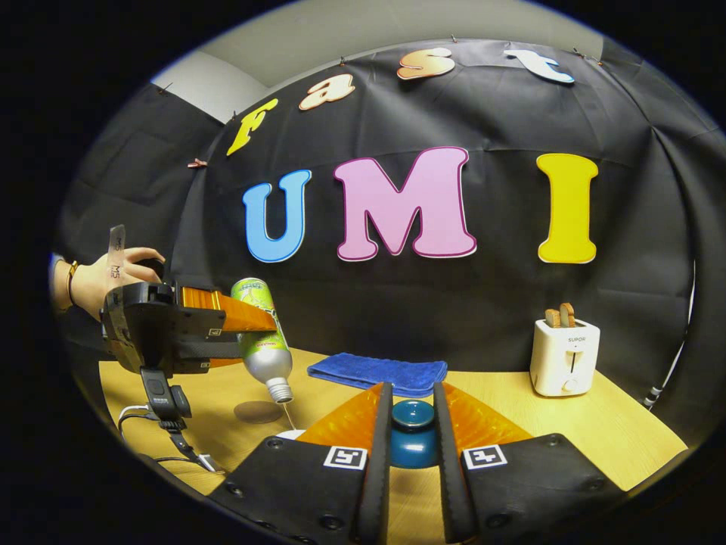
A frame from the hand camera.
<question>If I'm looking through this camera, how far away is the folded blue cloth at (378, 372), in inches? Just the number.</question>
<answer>23.2</answer>
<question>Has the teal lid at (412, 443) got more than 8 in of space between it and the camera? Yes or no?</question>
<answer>no</answer>
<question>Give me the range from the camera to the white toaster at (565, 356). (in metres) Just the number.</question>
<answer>0.285</answer>
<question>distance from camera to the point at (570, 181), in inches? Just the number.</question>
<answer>14.3</answer>
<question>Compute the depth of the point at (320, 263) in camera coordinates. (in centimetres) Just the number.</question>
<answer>73.6</answer>
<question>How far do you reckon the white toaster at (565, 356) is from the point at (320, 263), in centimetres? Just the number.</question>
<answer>68.2</answer>
